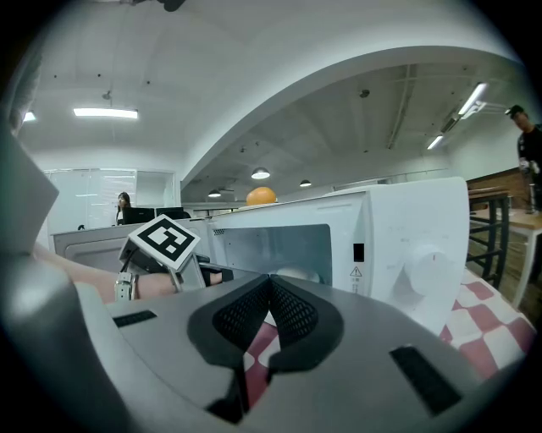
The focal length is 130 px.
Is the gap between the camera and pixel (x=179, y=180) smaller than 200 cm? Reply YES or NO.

NO

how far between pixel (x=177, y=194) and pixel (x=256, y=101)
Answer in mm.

2756 mm

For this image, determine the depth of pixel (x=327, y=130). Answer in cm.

301.6 cm

